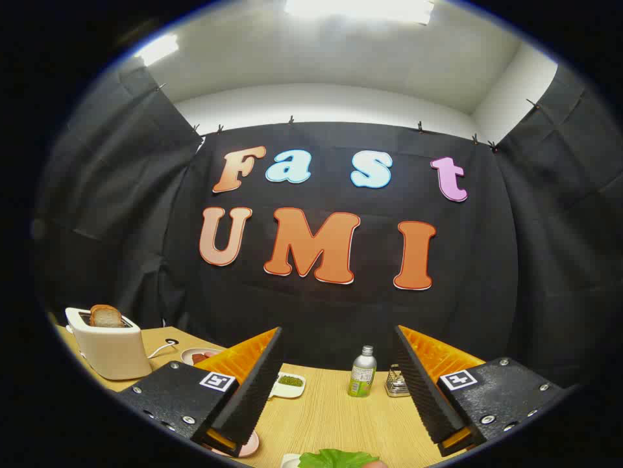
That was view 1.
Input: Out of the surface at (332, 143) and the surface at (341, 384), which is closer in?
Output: the surface at (341, 384)
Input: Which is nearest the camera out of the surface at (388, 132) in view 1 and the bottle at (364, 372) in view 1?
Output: the bottle at (364, 372) in view 1
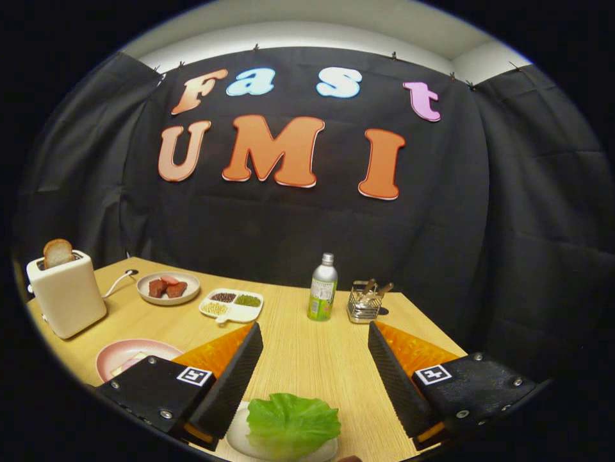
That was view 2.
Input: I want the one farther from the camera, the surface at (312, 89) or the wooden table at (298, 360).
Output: the surface at (312, 89)
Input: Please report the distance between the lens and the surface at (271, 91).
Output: 28.9 inches
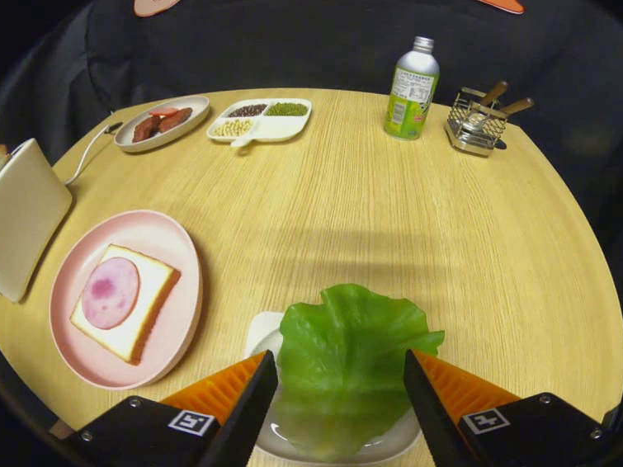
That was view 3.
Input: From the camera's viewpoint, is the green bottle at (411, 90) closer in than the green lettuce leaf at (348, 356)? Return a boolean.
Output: false
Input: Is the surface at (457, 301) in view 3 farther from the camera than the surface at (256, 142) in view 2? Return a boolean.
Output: false
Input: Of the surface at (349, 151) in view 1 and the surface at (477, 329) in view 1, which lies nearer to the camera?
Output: the surface at (477, 329) in view 1
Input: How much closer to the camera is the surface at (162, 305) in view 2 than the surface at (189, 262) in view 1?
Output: 23.5 inches
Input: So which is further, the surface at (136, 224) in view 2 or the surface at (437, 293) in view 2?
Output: the surface at (136, 224) in view 2
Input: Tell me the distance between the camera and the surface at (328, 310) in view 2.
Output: 18.9 inches
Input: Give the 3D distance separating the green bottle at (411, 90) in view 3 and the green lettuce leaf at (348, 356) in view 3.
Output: 14.2 inches
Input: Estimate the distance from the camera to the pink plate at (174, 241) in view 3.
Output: 9.7 inches
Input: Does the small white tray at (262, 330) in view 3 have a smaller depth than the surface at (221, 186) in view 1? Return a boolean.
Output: true
